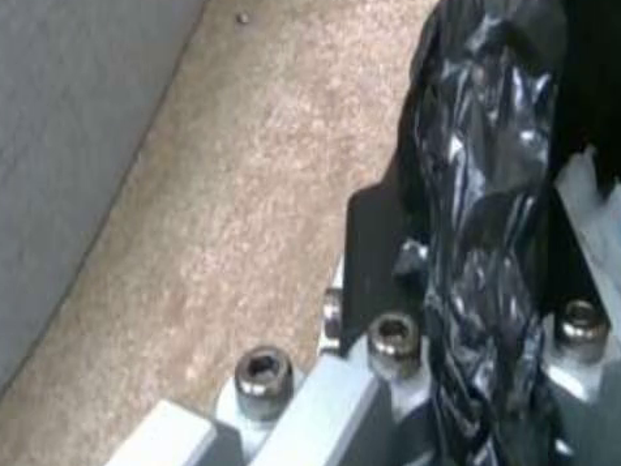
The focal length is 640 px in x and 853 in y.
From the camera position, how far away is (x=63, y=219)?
16.23 inches

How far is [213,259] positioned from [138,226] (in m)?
0.060

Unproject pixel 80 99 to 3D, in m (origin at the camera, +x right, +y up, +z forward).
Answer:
(-0.141, 0.062, 0.399)

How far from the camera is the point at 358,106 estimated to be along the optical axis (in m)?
0.457

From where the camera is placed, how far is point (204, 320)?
409 mm

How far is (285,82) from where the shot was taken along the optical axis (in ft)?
1.567

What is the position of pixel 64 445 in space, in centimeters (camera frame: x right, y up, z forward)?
(-14.4, -9.4, 39.2)

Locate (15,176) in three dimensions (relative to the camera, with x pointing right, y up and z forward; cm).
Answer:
(-16.4, 2.4, 36.6)

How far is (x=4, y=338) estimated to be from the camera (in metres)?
0.396

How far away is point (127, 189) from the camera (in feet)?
1.514

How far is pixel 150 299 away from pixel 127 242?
0.135 ft

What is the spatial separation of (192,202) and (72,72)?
0.102 m

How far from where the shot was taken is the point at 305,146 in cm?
44.9

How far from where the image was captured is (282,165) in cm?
44.6

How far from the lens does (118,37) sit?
420mm

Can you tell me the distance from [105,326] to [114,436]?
0.058 m
